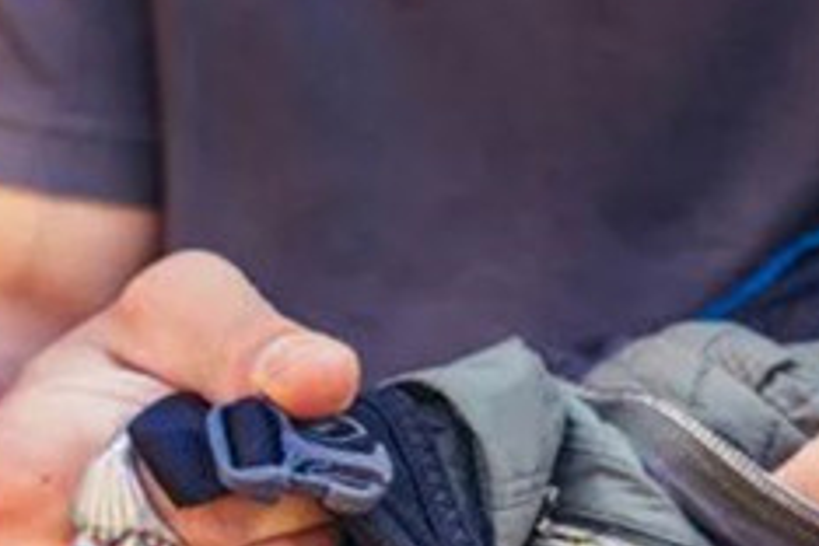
<question>From the camera's point of view, is the plastic buckle at <306, 463> or the spot at pixel <131, 36> farther away?</question>
<answer>the spot at pixel <131, 36></answer>
<question>What depth does the camera see the ring on finger at <124, 519> at? Use millimetres.</question>
<answer>roughly 934 millimeters</answer>
<question>How far into the scene is the spot at pixel <397, 64>, counting from the camera? Use millimetres.</question>
<answer>roughly 1150 millimeters</answer>
<question>Compute the norm of the vector from the plastic buckle at <306, 463> to the ring on finger at <124, 519>. Use millimetres.</question>
<answer>roughly 52 millimeters</answer>
<question>Looking at this photo, what's the depth of the spot at pixel <124, 68>? Use millimetres.</question>
<answer>roughly 1178 millimeters</answer>
